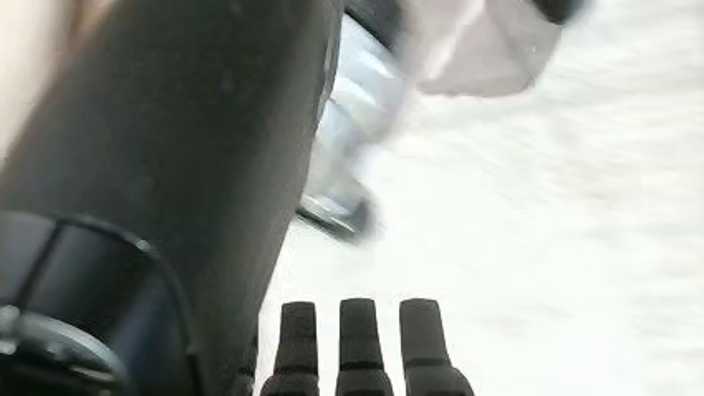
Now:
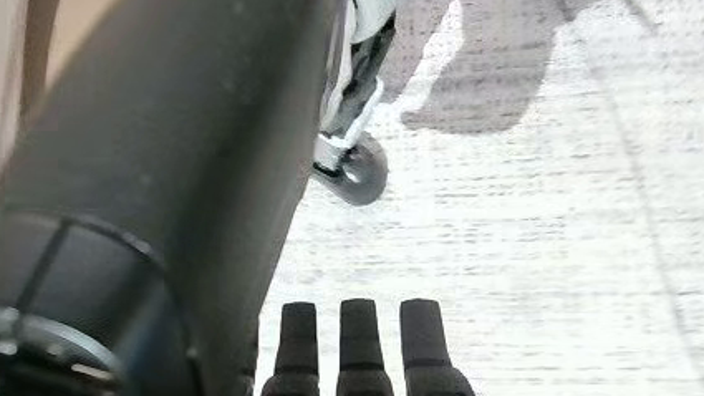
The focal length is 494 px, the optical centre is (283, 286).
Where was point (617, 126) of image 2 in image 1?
[589, 145]
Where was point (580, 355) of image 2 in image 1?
[561, 362]
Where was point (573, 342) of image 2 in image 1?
[555, 350]
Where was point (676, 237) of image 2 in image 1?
[649, 248]
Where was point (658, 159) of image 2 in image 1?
[630, 175]
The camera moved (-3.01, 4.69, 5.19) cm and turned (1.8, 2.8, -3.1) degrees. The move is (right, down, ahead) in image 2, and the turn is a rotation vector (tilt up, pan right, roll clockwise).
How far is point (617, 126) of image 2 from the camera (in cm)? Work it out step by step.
Match in image 1: (589, 145)
Lens distortion: small
Corrected for the turn = (589, 145) rotated by (-1.8, -2.8, 3.1) degrees = (561, 181)
Shift in x = 561 - 617 = -56 px
Pixels from centre = 561 - 283 = 278 px
Depth = (focal length * move right - pixels from centre * move ahead) / shift = (494 * (-3.01) - 278 * 5.19) / (-56) = (-1486.94 - 1442.82) / (-56) = -2929.76 / (-56) = 52.3 cm
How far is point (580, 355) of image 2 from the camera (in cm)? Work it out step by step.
Match in image 1: (561, 362)
Lens distortion: small
Corrected for the turn = (561, 362) rotated by (-1.8, -2.8, 3.1) degrees = (527, 390)
Shift in x = 527 - 580 = -53 px
Pixels from centre = 527 - 283 = 244 px
Depth = (focal length * move right - pixels from centre * move ahead) / shift = (494 * (-3.01) - 244 * 5.19) / (-53) = (-1486.94 - 1266.36) / (-53) = -2753.3 / (-53) = 51.9 cm
